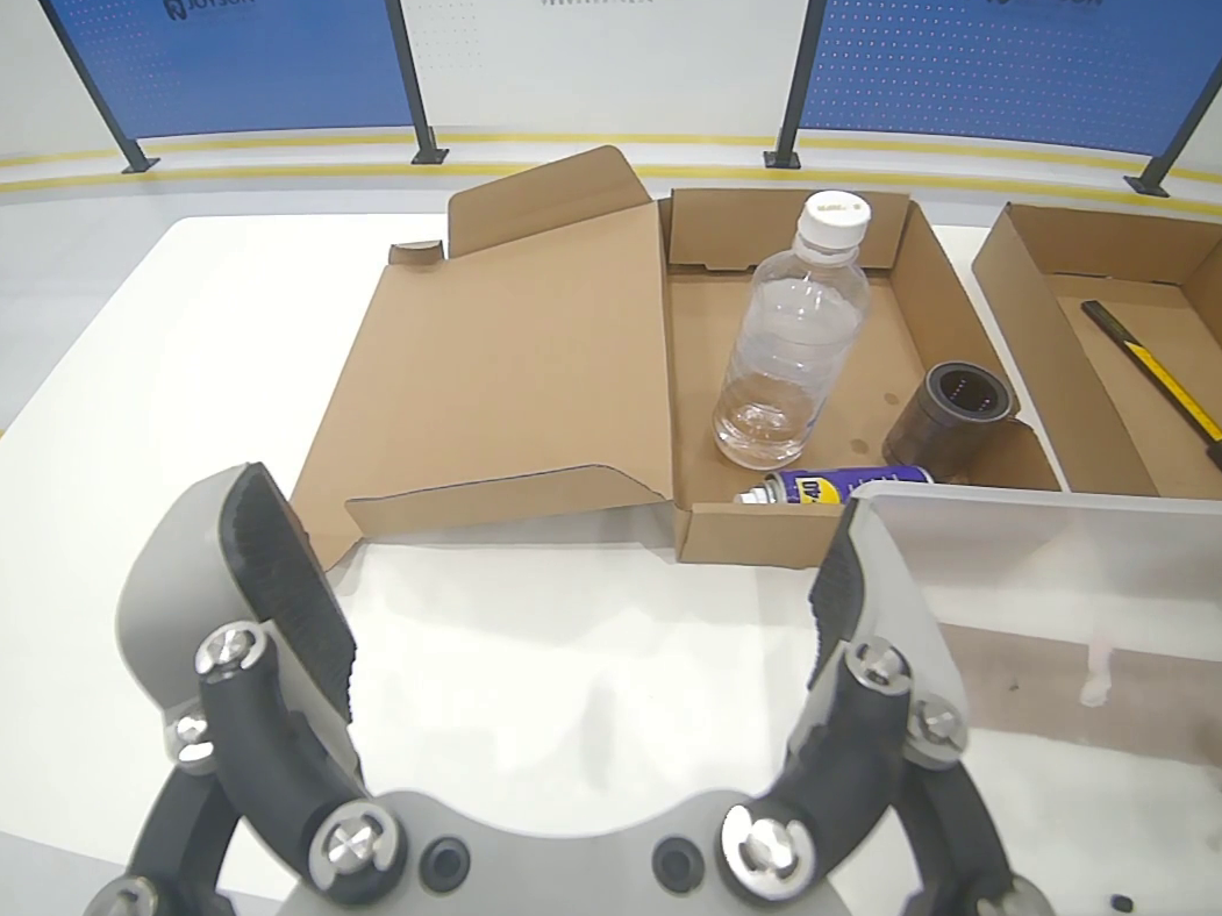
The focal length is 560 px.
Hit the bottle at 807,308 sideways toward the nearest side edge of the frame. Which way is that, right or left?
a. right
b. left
a
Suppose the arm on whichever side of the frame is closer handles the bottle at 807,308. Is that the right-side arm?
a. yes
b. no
a
